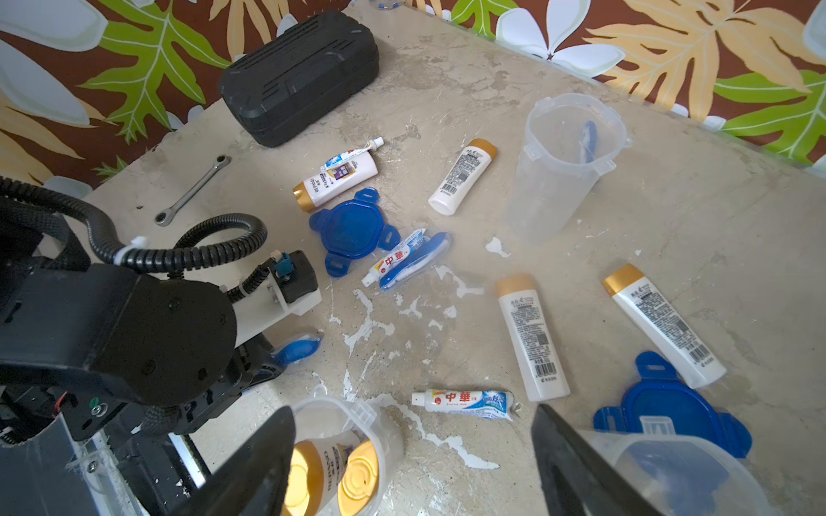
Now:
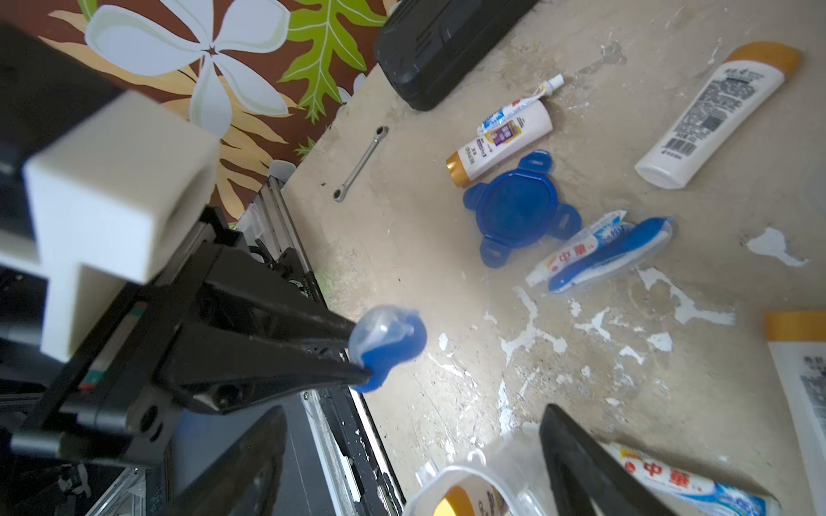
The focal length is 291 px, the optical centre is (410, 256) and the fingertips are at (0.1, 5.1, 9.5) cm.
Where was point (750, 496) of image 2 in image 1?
[498, 392]
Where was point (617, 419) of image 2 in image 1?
[430, 373]
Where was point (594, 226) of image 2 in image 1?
[407, 239]
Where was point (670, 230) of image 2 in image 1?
[449, 239]
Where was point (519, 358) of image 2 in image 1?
[360, 348]
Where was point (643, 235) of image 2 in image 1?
[434, 243]
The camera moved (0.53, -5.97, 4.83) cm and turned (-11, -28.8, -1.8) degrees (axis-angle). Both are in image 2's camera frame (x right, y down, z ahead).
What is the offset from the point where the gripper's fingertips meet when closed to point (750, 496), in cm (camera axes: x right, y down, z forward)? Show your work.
In image 1: (498, 392)
Lens distortion: small
With the camera's turn undone = (498, 392) rotated by (11, 28.8, 1.8) degrees = (683, 367)
Shift in y = 367 - 496 = -129 px
Pixels from centre = 367 - 256 = 111 px
Depth = (focal length * move down - pixels from centre * move ahead) / shift = (291 * (-5.97) - 111 * 4.83) / (-129) = (-1737.27 - 536.13) / (-129) = -2273.4 / (-129) = 17.6 cm
Right of the camera: about 20.6 cm
Down from the camera: about 13.6 cm
From the fingertips = (right, down, depth) - fingertips = (20.6, 13.6, 17.6) - (0.1, 5.1, 9.5) = (20.5, 8.5, 8.1) cm
Between the fingers? no
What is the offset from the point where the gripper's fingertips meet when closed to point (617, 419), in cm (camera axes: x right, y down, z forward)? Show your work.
In image 1: (430, 373)
Lens distortion: small
With the camera's turn undone = (430, 373) rotated by (11, 28.8, 1.8) degrees = (587, 328)
Shift in y = 328 - 419 = -91 px
Pixels from centre = 328 - 256 = 72 px
Depth = (focal length * move down - pixels from centre * move ahead) / shift = (291 * (-5.97) - 72 * 4.83) / (-91) = (-1737.27 - 347.76) / (-91) = -2085.03 / (-91) = 22.9 cm
Right of the camera: about 16.3 cm
Down from the camera: about 11.9 cm
From the fingertips = (right, down, depth) - fingertips = (16.3, 11.9, 22.9) - (0.1, 5.1, 9.5) = (16.2, 6.8, 13.4) cm
Between the fingers? no
